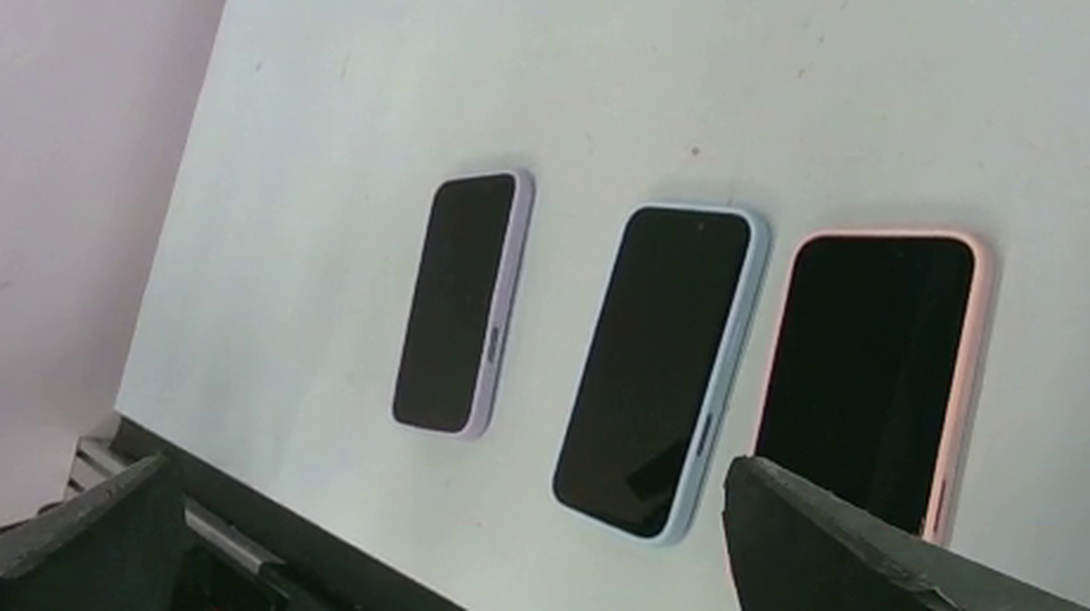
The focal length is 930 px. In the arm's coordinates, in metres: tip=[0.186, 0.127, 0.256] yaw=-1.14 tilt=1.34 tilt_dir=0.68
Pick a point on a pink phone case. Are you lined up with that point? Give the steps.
Pink phone case: at (960, 401)
Where the gripper would land if lowered vertically: (989, 579)
Error right in the picture ≈ 0.002 m
Error up in the picture ≈ 0.060 m
Picture right, in the arm's axes = (cos(yaw), sin(yaw)) = (cos(-1.14), sin(-1.14)) = (0.418, -0.909)
Picture up, in the arm's axes = (-sin(yaw), cos(yaw)) = (0.909, 0.418)
Move = error right * picture right + error up * picture up = 0.002 * (0.418, -0.909) + 0.060 * (0.909, 0.418) = (0.055, 0.023) m
New position = tip + move = (0.186, 0.127) + (0.055, 0.023) = (0.241, 0.150) m
Length of the move = sqrt(0.055^2 + 0.023^2) = 0.060 m
Lined up (within 0.02 m)? 0.060 >= 0.02, so no
